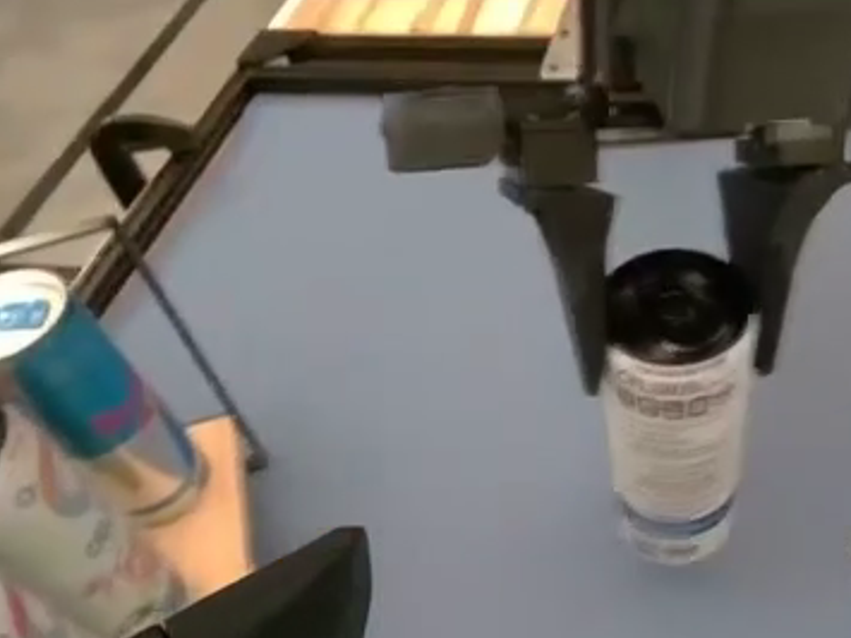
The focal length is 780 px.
Suppose the frame were flipped horizontally; would the can @ (17, 332) then be rightward of the white canned beverage @ (677, 380)? -> Yes.
If the can @ (17, 332) and the white canned beverage @ (677, 380) traded places in a tray, with the white canned beverage @ (677, 380) moving to where the can @ (17, 332) is, which way in the image would the white canned beverage @ (677, 380) move, right or left? -> Left.
